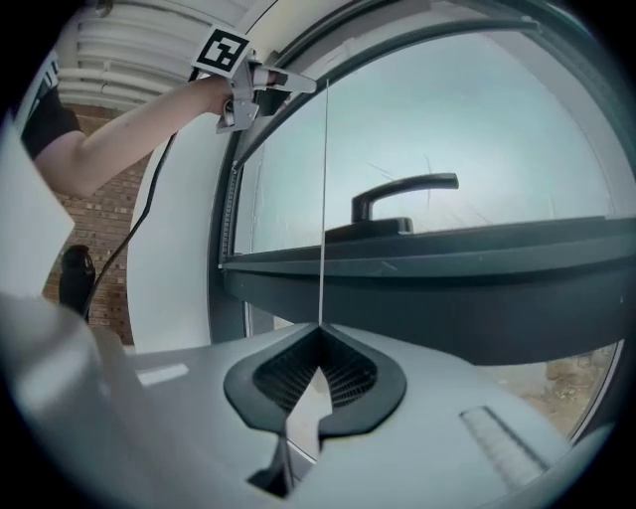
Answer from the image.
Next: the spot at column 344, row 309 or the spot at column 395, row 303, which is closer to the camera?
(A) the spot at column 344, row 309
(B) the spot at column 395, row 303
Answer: (B) the spot at column 395, row 303
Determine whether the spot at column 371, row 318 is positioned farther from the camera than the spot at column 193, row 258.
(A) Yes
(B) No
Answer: (B) No
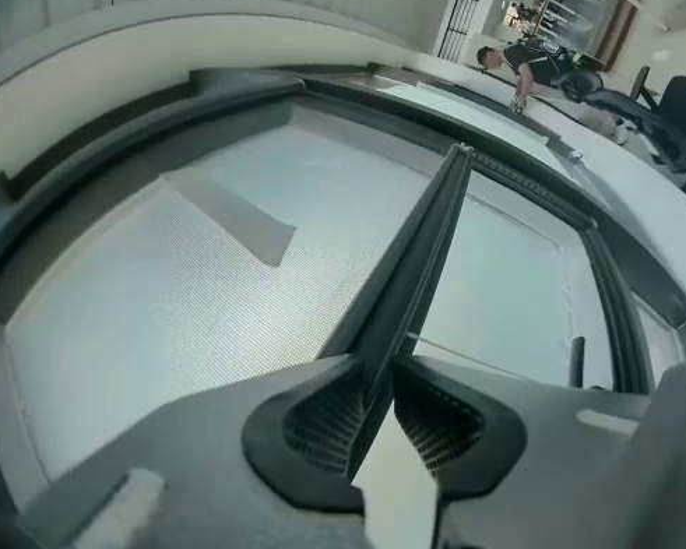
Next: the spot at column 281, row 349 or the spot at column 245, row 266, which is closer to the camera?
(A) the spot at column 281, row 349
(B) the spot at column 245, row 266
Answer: (A) the spot at column 281, row 349
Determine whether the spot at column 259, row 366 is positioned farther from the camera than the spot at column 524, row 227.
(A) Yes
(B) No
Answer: (B) No
